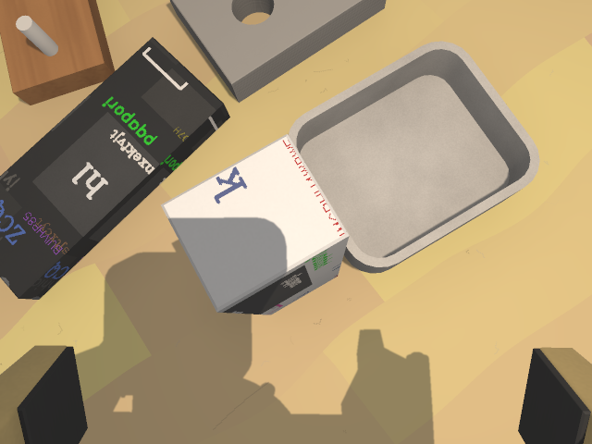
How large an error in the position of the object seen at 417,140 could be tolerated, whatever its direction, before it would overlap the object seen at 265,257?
0.8 centimeters
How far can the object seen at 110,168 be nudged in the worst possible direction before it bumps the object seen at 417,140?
4.0 centimeters
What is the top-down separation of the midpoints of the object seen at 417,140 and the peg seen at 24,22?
19.9 centimeters
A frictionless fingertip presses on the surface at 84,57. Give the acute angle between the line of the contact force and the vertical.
0°
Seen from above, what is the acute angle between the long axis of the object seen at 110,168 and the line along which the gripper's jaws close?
45°
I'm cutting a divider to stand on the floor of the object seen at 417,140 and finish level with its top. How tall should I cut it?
2.5 centimeters
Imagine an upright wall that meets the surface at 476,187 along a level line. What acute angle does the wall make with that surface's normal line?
0°
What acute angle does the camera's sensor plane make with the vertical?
78°
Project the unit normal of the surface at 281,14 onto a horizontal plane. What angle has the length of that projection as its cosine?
90°
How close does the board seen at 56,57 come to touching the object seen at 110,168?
1.0 centimeters
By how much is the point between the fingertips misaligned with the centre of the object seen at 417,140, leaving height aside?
10.1 centimeters
